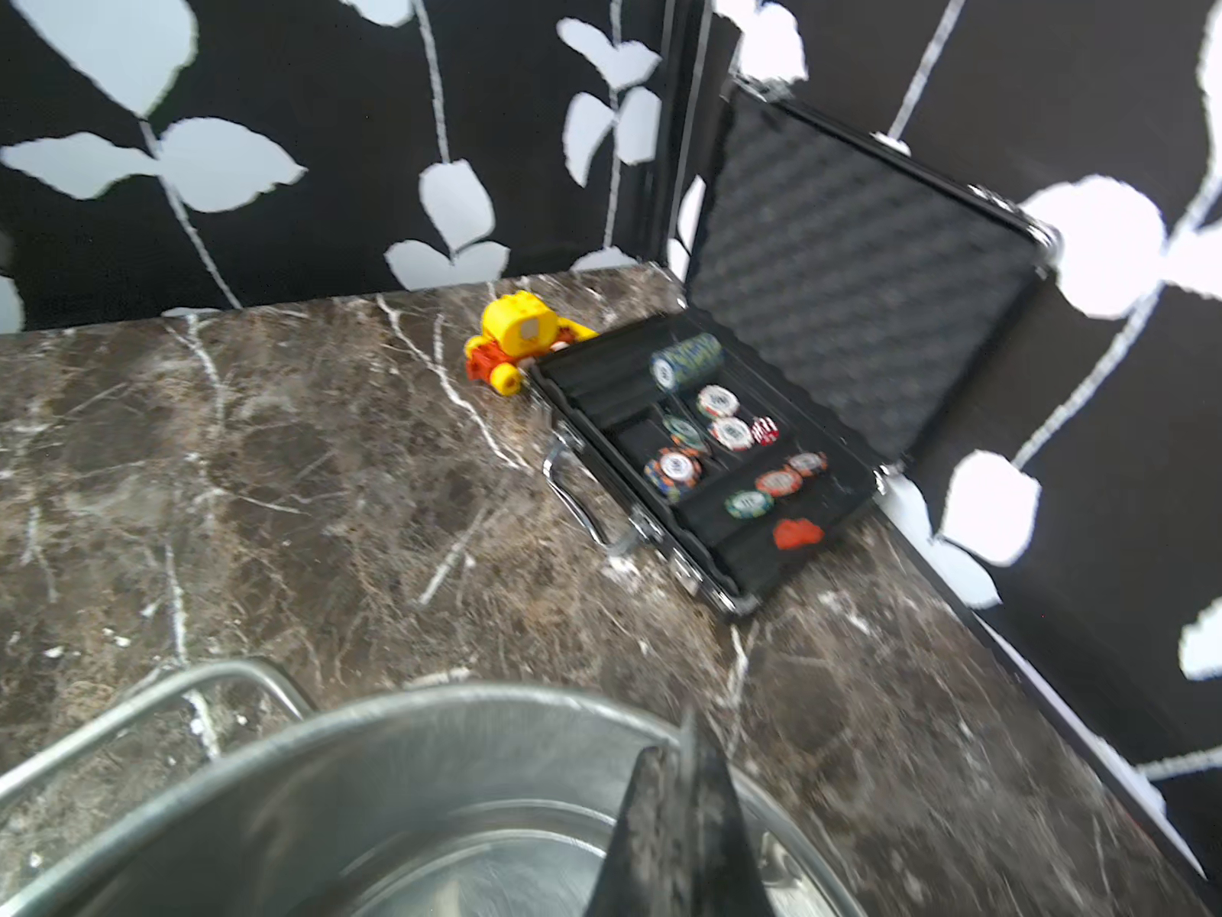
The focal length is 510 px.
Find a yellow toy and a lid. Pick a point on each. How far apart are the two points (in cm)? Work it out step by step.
Yellow toy: pixel (524, 329), depth ≈ 47.9 cm
Lid: pixel (860, 269), depth ≈ 42.6 cm
Offset in the image plane ≈ 29.6 cm
Depth offset = 47.9 - 42.6 = 5.3 cm
Distance = √(offset in the image plane² + depth offset²) = √(29.6² + 5.3²) = 30.1 cm
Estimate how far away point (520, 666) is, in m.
0.340
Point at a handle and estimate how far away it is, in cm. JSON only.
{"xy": [234, 670], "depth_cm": 15.7}
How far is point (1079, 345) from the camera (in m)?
0.344
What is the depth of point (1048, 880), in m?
0.316
